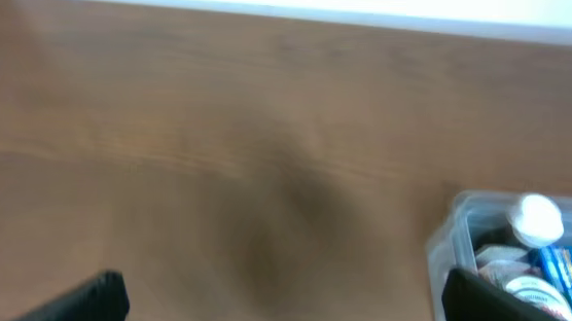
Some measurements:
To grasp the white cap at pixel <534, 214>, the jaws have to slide right.
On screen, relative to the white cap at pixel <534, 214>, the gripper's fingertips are lower.
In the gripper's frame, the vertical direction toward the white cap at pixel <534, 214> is down.
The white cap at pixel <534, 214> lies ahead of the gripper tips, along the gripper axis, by 158 mm.
